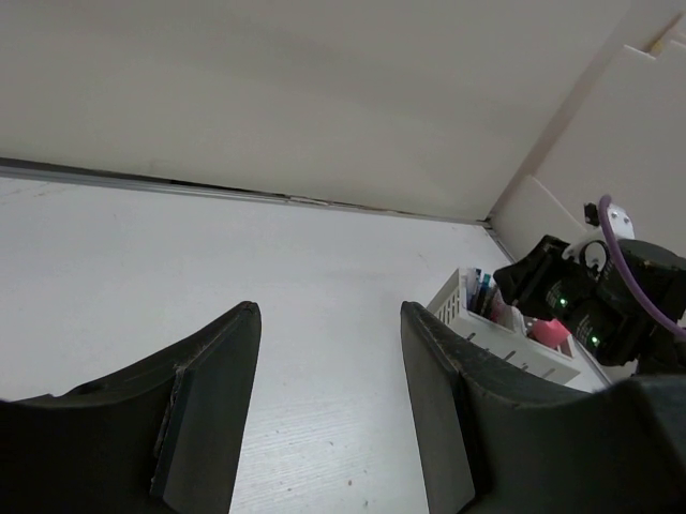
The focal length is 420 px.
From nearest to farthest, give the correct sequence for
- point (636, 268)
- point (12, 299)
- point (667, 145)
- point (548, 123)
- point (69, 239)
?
point (636, 268) → point (12, 299) → point (69, 239) → point (667, 145) → point (548, 123)

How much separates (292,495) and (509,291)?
340 millimetres

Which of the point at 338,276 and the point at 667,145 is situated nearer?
the point at 338,276

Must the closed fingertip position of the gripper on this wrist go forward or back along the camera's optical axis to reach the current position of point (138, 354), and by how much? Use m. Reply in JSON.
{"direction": "forward", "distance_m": 0.322}

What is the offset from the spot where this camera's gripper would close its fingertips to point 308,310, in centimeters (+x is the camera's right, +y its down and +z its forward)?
(-5.0, 5.3, 47.0)

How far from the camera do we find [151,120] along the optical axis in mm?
632

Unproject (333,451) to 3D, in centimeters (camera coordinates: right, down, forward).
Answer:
(-1.4, 21.8, 48.2)

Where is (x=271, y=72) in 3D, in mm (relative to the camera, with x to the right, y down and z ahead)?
(-114, -294, 642)

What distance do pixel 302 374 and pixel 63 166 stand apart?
1.597 feet

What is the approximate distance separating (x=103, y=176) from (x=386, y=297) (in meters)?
0.494

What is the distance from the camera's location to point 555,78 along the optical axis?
33.11 inches

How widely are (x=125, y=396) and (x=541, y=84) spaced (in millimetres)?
966

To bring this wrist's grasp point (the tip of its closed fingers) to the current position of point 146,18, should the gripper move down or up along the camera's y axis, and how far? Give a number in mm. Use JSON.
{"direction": "up", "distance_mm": 330}

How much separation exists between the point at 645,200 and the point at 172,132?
0.852 m

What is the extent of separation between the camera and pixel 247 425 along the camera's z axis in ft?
1.525

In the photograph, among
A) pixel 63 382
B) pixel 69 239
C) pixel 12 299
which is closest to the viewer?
pixel 63 382

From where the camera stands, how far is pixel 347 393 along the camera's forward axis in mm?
545

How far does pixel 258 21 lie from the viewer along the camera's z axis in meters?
0.581

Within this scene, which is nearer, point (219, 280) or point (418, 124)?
point (219, 280)

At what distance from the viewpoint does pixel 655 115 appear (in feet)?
2.508

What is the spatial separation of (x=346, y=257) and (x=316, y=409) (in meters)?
0.301

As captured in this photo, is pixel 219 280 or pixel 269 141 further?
pixel 269 141

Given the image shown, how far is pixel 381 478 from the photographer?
48.1 centimetres

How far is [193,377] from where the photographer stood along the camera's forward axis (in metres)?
0.085

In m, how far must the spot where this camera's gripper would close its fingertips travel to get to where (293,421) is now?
0.383

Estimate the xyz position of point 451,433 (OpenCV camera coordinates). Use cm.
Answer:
(2.0, 3.2, 7.9)

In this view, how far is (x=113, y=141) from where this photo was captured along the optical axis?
635 mm
